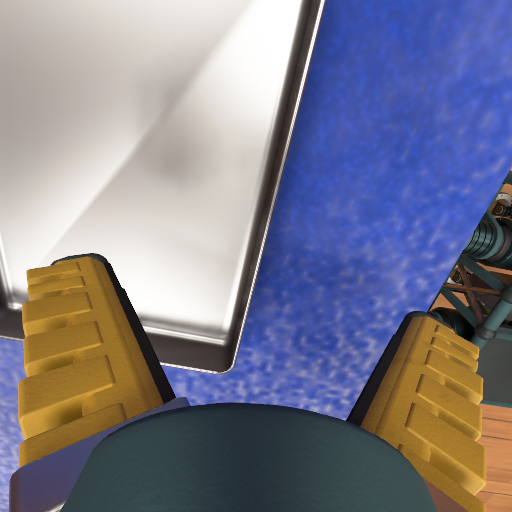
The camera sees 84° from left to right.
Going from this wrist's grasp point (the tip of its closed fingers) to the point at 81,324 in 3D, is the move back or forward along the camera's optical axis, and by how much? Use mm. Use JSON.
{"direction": "back", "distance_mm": 45}

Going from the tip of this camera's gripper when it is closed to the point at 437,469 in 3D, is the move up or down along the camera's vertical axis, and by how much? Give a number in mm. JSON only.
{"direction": "down", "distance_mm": 18}

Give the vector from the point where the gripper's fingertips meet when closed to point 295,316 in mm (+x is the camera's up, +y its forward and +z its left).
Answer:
(-24, 110, -31)

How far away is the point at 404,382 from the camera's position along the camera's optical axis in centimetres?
7.5

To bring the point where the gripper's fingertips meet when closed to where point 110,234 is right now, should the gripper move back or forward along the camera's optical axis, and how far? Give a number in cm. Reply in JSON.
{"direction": "forward", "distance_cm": 5.1}

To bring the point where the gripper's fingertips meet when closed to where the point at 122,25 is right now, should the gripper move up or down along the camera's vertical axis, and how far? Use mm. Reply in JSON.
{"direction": "up", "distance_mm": 123}

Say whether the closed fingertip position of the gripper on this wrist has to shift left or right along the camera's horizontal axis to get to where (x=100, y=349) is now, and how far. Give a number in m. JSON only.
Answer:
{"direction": "left", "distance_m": 0.036}

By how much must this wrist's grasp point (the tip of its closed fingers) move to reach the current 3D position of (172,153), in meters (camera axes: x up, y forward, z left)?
(0.076, 0.030, 0.043)

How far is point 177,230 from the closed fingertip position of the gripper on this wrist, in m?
0.08

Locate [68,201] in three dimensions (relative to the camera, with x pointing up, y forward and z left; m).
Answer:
(0.030, 0.159, 0.105)

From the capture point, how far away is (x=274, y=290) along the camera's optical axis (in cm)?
21.5

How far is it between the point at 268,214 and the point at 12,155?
0.14 meters

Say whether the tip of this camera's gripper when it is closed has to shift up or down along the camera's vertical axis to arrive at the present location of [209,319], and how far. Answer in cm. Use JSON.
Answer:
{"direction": "down", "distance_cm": 2.0}

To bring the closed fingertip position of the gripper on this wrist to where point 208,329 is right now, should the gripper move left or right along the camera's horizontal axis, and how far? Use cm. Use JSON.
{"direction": "left", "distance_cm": 3.3}

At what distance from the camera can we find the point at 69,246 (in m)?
0.17

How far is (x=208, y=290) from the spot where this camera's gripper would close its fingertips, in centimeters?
7.5

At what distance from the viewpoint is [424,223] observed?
18.8 centimetres

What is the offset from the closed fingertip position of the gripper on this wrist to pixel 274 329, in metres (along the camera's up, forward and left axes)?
(-0.036, 0.116, -0.015)

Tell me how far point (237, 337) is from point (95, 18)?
16.8 centimetres

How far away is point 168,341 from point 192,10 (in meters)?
0.18
